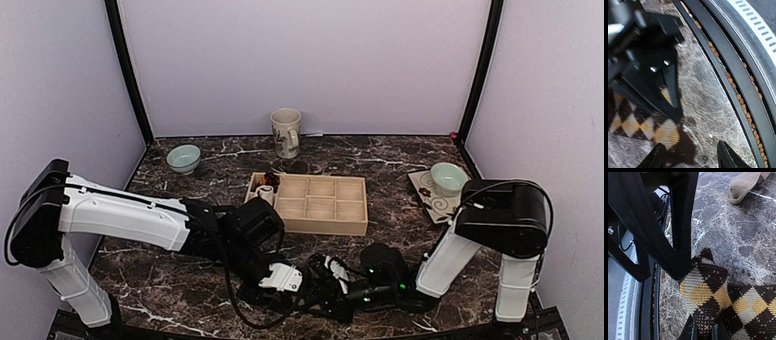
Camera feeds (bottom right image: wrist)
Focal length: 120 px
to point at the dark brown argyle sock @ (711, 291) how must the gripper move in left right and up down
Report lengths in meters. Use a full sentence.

To aim the arm at the dark brown argyle sock @ (711, 291), jog it 0.005 meters to the right and 0.032 meters up.

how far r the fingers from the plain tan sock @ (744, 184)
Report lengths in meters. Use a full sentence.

The plain tan sock @ (744, 184) is located 0.188 meters from the end effector's fingertips.

